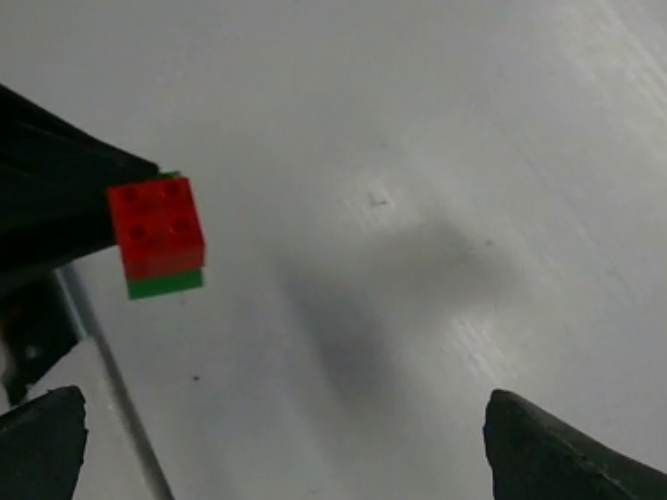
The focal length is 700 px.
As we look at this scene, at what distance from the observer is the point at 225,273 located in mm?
470

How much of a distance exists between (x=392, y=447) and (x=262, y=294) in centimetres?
13.1

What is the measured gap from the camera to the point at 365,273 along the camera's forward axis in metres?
0.41

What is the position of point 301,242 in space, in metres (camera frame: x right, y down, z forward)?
(-0.020, -0.004, 0.437)

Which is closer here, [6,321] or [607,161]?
[607,161]

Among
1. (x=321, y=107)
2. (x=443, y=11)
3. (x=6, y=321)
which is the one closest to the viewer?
(x=443, y=11)

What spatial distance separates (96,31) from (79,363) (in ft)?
0.88

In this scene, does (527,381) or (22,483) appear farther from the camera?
(527,381)

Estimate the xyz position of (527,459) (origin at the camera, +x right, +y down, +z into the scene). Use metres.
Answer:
(0.034, 0.036, 0.119)

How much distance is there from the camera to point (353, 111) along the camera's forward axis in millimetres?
427

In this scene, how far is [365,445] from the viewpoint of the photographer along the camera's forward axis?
396 mm

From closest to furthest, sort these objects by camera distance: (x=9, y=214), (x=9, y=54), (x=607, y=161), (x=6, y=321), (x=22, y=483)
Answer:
(x=22, y=483) < (x=9, y=214) < (x=607, y=161) < (x=6, y=321) < (x=9, y=54)

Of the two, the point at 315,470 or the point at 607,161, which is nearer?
the point at 607,161

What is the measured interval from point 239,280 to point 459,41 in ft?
0.65

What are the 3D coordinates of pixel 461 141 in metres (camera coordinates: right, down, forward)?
(0.069, -0.058, 0.386)

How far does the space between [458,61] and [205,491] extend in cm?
31.5

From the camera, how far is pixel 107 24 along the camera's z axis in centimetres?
56.6

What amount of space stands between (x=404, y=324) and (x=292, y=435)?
0.10 metres

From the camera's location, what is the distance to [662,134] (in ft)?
1.09

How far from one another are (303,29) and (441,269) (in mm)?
184

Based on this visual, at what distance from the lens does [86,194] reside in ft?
0.90

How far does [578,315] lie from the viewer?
13.42 inches

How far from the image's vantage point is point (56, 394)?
135 mm
